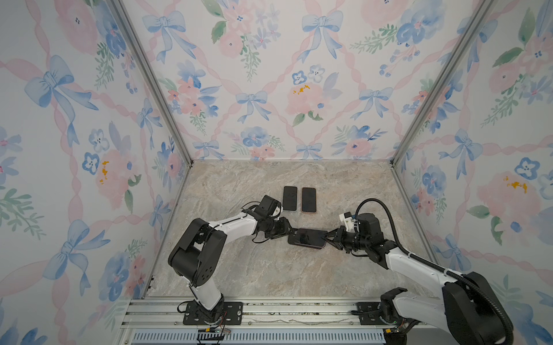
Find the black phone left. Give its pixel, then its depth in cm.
(289, 197), 107.1 cm
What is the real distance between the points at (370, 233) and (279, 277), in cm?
39.2
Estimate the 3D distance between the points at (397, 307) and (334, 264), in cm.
27.2
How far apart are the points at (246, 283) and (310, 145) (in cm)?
76.3
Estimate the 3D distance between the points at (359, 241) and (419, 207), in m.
0.54
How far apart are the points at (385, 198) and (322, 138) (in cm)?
44.8
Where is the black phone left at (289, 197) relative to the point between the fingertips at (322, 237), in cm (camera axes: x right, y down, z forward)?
-11.7, -14.1, 22.3
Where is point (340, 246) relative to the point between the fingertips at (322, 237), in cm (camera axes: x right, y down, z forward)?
4.9, 1.4, -7.9
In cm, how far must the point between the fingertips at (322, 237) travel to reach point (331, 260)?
12.2
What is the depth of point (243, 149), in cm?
120.7
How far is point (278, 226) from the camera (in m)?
0.83
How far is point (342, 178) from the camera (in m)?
1.16
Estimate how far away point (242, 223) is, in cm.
60.6
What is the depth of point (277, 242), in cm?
92.7
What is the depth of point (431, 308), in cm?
52.2
